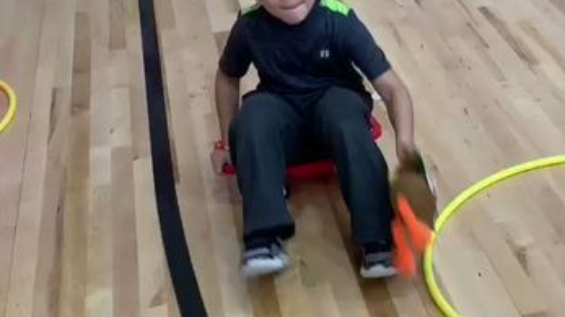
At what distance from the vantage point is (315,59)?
6.61ft

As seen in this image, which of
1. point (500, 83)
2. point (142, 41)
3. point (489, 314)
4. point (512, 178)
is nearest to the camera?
point (489, 314)

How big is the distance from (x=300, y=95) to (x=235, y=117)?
0.45 feet

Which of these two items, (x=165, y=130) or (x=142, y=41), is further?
(x=142, y=41)

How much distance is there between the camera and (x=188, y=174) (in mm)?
2286

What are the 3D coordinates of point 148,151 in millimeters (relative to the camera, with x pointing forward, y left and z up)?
(2399, 308, 15)

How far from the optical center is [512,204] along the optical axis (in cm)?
203

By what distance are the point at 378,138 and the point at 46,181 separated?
0.75 metres

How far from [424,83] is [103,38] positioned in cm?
103

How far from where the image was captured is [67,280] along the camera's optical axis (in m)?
1.99

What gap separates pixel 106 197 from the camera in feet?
7.34

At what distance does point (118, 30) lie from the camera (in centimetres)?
309

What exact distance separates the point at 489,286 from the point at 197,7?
65.1 inches

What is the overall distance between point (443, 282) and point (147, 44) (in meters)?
1.42

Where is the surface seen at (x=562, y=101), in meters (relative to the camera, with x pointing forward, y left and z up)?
(2.35, -0.65, 0.13)

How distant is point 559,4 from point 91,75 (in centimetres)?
131

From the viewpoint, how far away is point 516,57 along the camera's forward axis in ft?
8.48

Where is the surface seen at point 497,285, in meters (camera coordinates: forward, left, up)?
(1.82, -0.38, -0.23)

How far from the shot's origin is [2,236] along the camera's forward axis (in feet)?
7.07

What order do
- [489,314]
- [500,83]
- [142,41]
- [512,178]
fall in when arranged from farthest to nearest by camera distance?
[142,41] > [500,83] > [512,178] > [489,314]

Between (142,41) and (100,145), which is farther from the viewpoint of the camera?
(142,41)

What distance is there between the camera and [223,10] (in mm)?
3129

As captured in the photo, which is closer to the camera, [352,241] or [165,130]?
[352,241]
